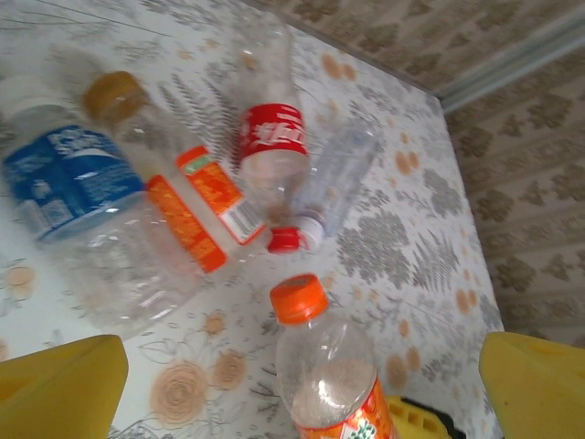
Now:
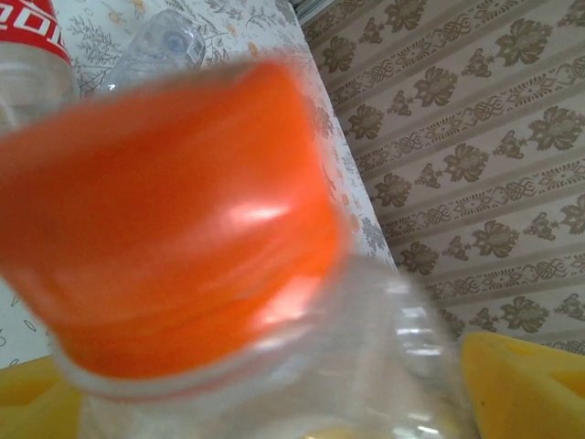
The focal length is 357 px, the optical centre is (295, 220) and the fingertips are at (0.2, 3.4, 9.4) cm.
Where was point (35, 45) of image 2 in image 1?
[297, 150]
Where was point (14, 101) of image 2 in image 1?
[283, 175]
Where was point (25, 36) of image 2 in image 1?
[294, 145]
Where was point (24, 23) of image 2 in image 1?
[295, 138]
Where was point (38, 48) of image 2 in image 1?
[298, 151]
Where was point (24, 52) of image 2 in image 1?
[292, 154]
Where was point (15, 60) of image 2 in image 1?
[286, 158]
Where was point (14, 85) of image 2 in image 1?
[283, 169]
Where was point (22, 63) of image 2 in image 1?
[289, 159]
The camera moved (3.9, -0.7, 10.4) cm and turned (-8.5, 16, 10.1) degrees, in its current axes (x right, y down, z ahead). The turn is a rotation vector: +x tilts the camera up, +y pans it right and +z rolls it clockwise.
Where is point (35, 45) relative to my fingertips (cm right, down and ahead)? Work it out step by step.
In image 1: (297, 150)
Lens distortion: small
With the camera's turn undone = (297, 150) rotated by (8.5, -16, -10.1) degrees = (174, 98)
Shift in x = 174 - 35 = 139 px
Pixels from centre = 174 - 295 = -121 px
Depth = (focal length × move right - pixels from centre × move ahead) / shift = (357 × 3.9 - (-121) × 10.4) / 139 = (1392.3 - (-1258.4)) / 139 = 2650.7 / 139 = 19.1 cm
Right of the camera ≈ -14.1 cm
Down from the camera ≈ -9.5 cm
Offset = (right, down, depth) - fingertips = (-14.1, -9.5, 19.1) - (0.2, 3.4, 9.4) = (-14.3, -12.9, 9.7) cm
Between the fingers? no
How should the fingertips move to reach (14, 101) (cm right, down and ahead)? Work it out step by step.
In image 1: (283, 175)
Lens distortion: small
With the camera's turn undone = (283, 175) rotated by (8.5, -16, -10.1) degrees = (164, 128)
Shift in x = 164 - 14 = 150 px
Pixels from centre = 164 - 295 = -131 px
Depth = (focal length × move right - pixels from centre × move ahead) / shift = (357 × 3.9 - (-131) × 10.4) / 150 = (1392.3 - (-1362.4)) / 150 = 2754.7 / 150 = 18.4 cm
Right of the camera ≈ -14.7 cm
Down from the camera ≈ -6.1 cm
Offset = (right, down, depth) - fingertips = (-14.7, -6.1, 18.4) - (0.2, 3.4, 9.4) = (-14.9, -9.5, 9.0) cm
Between the fingers? no
